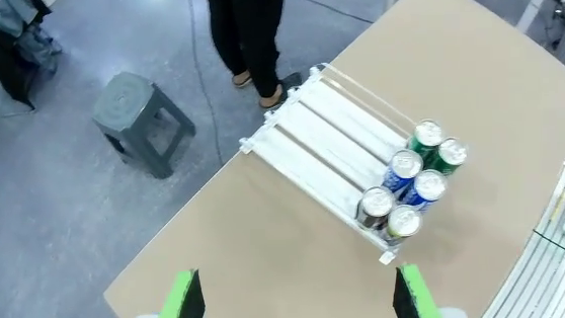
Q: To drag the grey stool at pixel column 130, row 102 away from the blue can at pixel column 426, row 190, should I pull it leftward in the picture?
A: yes
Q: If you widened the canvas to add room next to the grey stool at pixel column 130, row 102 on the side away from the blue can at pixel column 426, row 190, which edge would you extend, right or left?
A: left
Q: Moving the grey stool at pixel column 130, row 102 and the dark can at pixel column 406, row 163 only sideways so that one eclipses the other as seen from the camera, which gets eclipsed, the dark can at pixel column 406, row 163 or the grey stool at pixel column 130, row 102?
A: the grey stool
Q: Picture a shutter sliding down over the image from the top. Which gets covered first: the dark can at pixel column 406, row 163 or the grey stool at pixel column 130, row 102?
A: the grey stool
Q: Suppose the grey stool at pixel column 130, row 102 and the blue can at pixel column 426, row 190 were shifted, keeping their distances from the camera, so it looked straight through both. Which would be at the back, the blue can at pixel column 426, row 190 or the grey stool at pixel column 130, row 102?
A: the grey stool
